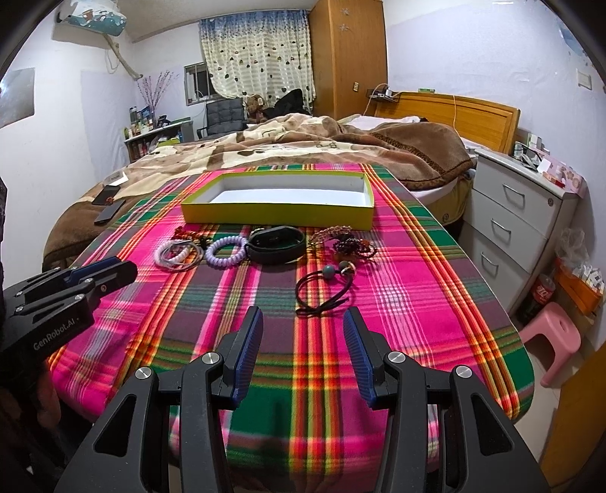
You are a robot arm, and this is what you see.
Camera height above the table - 15.1 centimetres.
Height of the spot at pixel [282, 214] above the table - 1.7 centimetres.
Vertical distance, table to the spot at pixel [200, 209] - 2.3 centimetres.
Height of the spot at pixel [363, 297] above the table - 0.0 centimetres.
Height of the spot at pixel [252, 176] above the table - 2.2 centimetres.
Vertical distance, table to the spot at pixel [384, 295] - 0.0 centimetres.
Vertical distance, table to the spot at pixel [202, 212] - 1.9 centimetres.
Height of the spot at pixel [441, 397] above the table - 7.3 centimetres.
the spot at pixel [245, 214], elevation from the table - 1.5 centimetres.
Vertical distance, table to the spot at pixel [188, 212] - 1.9 centimetres.
